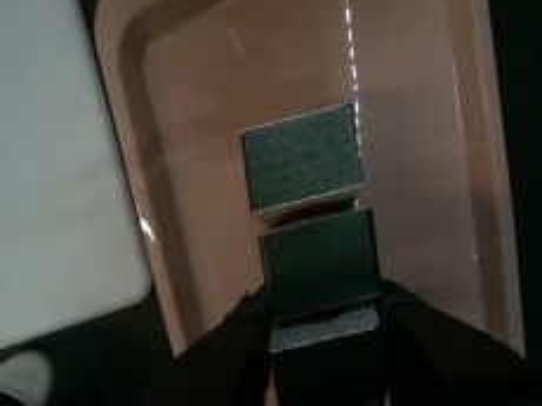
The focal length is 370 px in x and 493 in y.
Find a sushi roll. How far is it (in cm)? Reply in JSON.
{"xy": [321, 263], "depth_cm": 10.6}
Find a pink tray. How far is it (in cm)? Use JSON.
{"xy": [168, 168], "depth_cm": 16.2}
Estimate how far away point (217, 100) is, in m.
0.158
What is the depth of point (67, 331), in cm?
17.3
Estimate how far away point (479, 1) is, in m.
0.148
